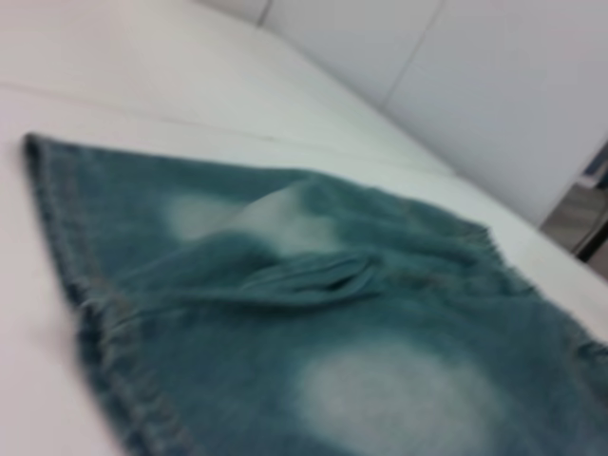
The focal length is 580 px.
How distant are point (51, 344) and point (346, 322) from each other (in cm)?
19.5

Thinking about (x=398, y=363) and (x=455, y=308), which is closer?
(x=398, y=363)

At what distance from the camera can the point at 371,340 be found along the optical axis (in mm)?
389

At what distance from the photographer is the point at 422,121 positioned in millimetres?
1102

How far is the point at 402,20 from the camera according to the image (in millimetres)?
1126

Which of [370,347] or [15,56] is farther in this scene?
[15,56]

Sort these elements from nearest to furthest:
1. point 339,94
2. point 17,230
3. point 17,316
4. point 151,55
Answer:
1. point 17,316
2. point 17,230
3. point 151,55
4. point 339,94

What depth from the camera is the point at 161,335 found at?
0.289m

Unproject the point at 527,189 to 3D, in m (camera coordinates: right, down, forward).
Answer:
(0.388, -0.070, 0.984)

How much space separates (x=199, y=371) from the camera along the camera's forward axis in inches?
11.26

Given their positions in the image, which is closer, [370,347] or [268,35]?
[370,347]

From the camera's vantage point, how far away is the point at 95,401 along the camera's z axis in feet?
0.807

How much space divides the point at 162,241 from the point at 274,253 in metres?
0.075

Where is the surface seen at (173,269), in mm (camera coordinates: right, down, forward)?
(-71, 22, 331)

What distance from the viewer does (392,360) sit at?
382 millimetres

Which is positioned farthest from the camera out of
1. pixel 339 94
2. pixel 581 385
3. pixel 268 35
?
pixel 268 35

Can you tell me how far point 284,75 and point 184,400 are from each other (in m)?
0.803

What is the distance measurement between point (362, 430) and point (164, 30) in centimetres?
70.6

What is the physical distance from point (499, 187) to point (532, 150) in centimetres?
8.1

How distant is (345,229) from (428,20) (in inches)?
28.67

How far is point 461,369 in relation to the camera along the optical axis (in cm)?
41.4

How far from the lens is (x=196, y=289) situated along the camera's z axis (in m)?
0.331

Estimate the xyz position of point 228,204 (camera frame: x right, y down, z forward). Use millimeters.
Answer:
(-55, -21, 461)
